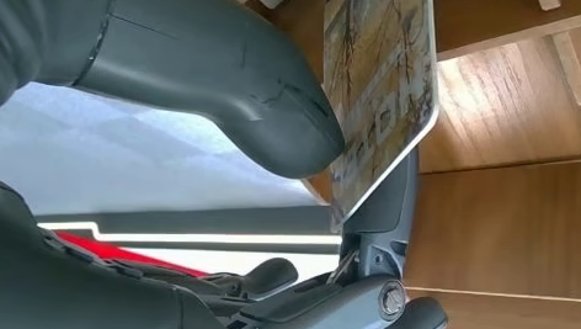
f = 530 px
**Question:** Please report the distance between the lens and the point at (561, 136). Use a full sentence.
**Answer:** Judging by eye, the point at (561, 136) is 19.9 cm from the camera.

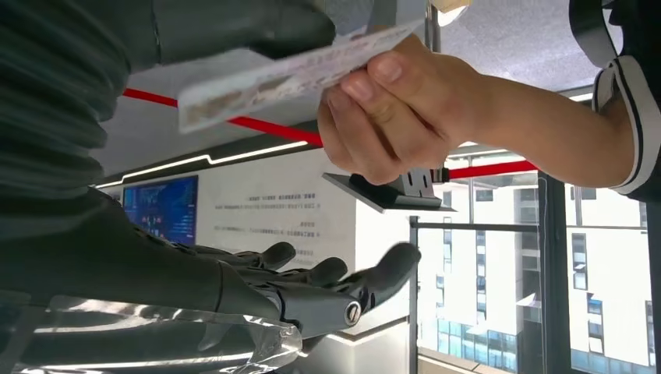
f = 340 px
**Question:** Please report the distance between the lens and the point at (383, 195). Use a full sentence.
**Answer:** Judging by eye, the point at (383, 195) is 113.9 cm from the camera.

